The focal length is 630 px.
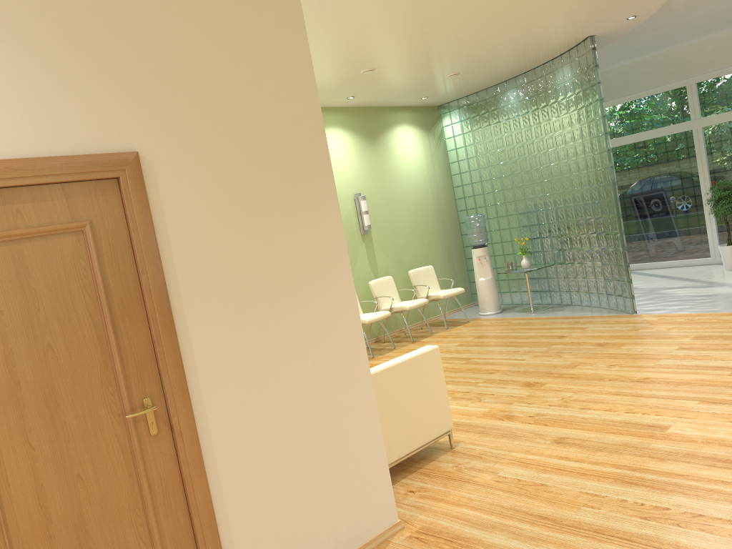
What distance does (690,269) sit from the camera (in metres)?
10.2

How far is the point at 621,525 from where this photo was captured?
307 cm

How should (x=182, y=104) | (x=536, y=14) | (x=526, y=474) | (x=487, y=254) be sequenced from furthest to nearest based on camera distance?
(x=487, y=254), (x=536, y=14), (x=526, y=474), (x=182, y=104)

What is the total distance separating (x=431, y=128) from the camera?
10.2m

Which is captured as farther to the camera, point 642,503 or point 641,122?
point 641,122

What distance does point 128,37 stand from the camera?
102 inches

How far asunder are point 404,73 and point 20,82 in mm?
5793

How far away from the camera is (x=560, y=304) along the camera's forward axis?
9223 mm

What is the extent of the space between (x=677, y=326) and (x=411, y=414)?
395cm

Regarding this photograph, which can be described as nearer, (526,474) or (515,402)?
(526,474)

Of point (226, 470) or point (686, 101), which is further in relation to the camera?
point (686, 101)

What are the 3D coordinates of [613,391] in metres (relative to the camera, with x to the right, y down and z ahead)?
(1.97, 0.93, 5.04)

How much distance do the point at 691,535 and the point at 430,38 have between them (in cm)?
496

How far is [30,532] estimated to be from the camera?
224 cm

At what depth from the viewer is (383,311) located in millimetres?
8319

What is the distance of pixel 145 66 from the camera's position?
2647 millimetres

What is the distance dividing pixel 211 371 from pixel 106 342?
47 centimetres

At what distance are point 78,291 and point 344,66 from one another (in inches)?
195

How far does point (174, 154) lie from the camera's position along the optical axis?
2.71 meters

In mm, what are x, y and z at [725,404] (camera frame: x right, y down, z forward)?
(2465, 890, 4350)

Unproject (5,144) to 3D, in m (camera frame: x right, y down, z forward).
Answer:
(-1.29, -0.46, 2.26)

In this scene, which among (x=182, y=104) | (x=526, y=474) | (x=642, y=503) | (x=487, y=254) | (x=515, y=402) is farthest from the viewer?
(x=487, y=254)

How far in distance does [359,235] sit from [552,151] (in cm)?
291
